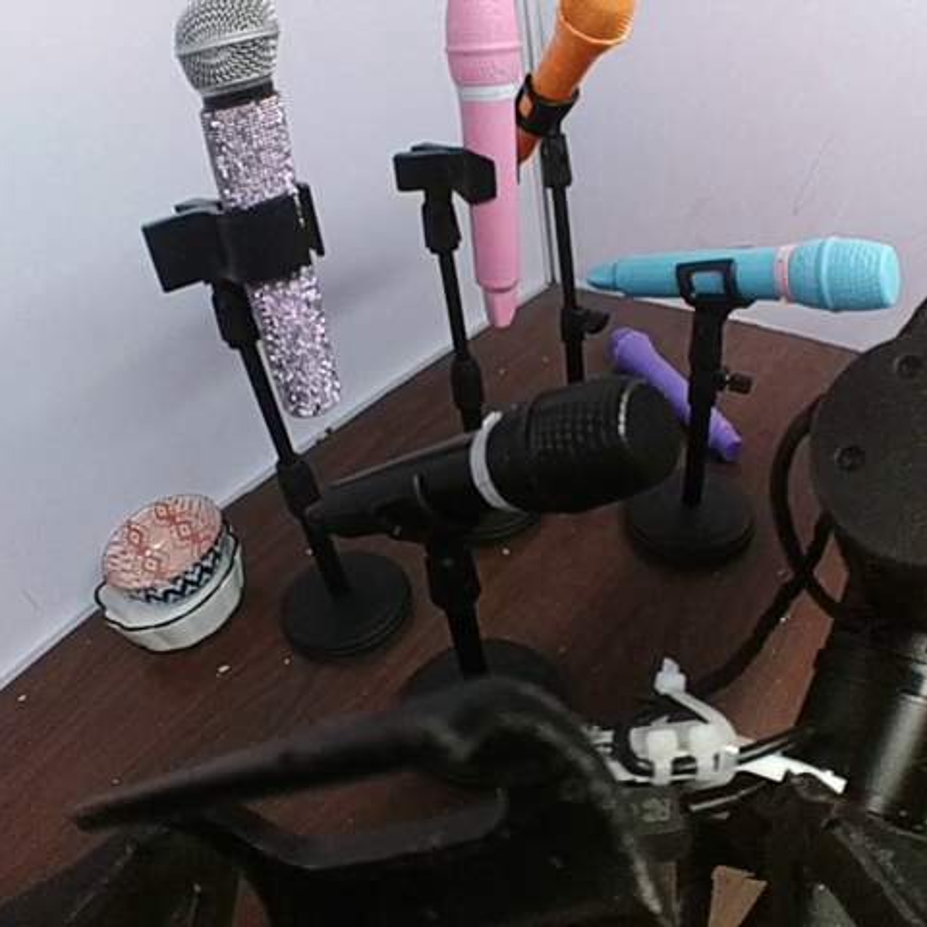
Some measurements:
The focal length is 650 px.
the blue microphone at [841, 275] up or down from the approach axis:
up
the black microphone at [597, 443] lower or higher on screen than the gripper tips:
higher
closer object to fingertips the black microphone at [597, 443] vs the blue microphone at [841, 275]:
the black microphone
